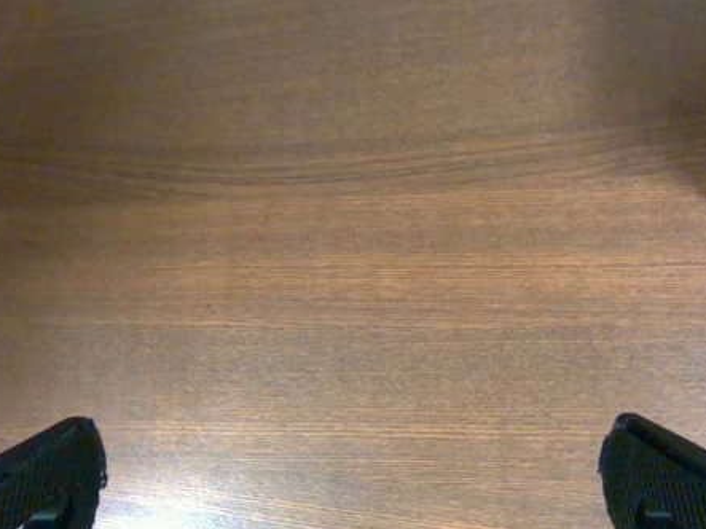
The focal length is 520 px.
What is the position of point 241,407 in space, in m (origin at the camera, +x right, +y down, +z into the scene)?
(-0.077, 0.099, 0.361)

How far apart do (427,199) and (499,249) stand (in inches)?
2.40

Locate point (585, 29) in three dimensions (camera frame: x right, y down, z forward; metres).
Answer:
(0.169, -0.171, 0.370)

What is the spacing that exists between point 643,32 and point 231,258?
1.111 feet

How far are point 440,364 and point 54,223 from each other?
33.6 cm

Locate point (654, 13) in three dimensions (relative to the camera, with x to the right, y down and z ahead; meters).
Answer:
(0.215, -0.179, 0.361)

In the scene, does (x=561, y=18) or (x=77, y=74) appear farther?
(x=77, y=74)

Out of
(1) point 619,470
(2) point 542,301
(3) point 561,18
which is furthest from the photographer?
(3) point 561,18

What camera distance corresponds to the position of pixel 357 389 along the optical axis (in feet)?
1.134

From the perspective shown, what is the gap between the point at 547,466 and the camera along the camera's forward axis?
0.309 metres

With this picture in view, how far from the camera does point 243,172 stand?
15.97 inches

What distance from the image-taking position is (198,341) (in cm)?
38.0

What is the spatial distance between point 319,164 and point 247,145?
0.064m

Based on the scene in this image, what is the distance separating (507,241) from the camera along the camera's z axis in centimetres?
34.7

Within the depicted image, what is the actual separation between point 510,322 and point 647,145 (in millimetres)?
151

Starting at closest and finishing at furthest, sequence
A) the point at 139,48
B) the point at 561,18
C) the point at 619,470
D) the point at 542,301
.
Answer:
the point at 619,470 → the point at 542,301 → the point at 561,18 → the point at 139,48

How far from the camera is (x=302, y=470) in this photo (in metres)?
0.342

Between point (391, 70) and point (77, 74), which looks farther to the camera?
point (77, 74)

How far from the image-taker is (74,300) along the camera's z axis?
412 millimetres

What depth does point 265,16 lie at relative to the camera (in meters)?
0.438

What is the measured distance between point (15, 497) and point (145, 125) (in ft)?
1.366

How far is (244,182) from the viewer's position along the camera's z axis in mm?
403

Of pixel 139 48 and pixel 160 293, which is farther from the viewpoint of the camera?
pixel 139 48
